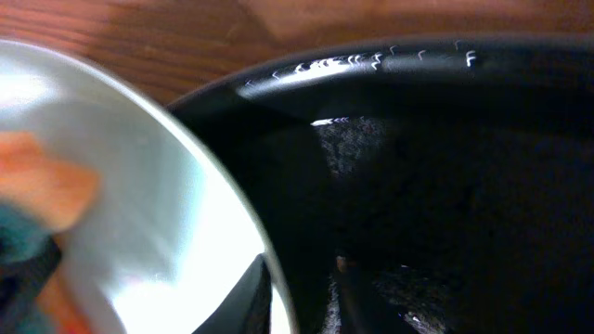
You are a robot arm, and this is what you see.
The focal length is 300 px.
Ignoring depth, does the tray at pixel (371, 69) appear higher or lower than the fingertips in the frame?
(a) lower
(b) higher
b
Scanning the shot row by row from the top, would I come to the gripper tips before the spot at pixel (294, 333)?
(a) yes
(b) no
a
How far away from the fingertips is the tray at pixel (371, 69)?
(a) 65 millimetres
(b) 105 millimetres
a
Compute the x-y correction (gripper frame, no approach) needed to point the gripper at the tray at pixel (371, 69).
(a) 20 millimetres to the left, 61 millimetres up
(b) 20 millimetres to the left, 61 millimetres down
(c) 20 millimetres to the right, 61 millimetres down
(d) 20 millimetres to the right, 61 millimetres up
d
